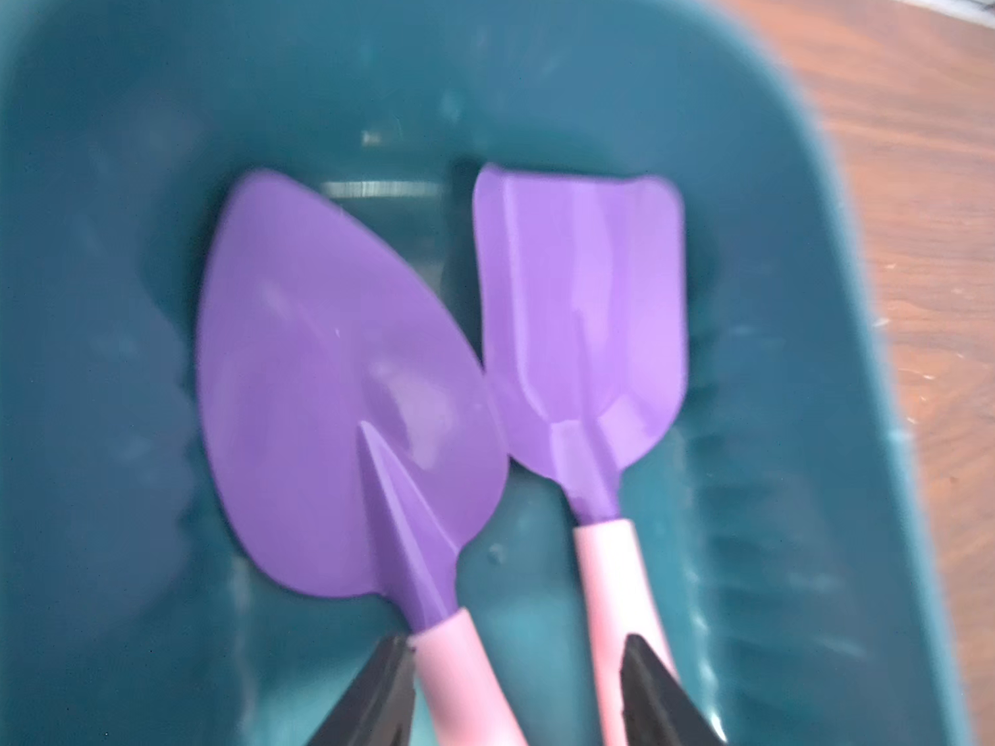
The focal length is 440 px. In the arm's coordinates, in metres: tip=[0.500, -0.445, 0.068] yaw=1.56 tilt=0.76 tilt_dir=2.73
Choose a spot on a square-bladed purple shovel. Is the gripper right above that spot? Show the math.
Square-bladed purple shovel: at (587, 317)
Going straight down, the gripper lands at: (468, 603)
Error right in the picture ≈ 0.029 m
Error up in the picture ≈ 0.075 m
Picture right, in the arm's axes = (cos(yaw), sin(yaw)) = (cos(1.56), sin(1.56)) = (0.011, 1.000)
Picture up, in the arm's axes = (-sin(yaw), cos(yaw)) = (-1.000, 0.011)
Move = error right × picture right + error up × picture up = 0.029 × (0.011, 1.000) + 0.075 × (-1.000, 0.011) = (-0.075, 0.030) m
Target = tip + move = (0.500, -0.445) + (-0.075, 0.030) = (0.425, -0.415) m
Length of the move = √((-0.075)² + 0.030²) = 0.081 m
Lined up (within 0.02 m)? 0.081 ≥ 0.02, so no
